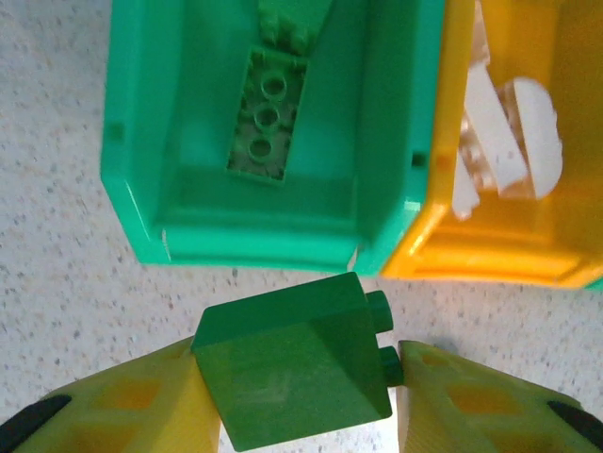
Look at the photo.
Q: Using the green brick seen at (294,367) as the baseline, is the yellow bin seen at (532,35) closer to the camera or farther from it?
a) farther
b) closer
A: a)
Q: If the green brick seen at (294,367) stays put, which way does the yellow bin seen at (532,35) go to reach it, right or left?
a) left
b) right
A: a)
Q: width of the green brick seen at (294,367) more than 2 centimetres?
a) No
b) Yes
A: b)
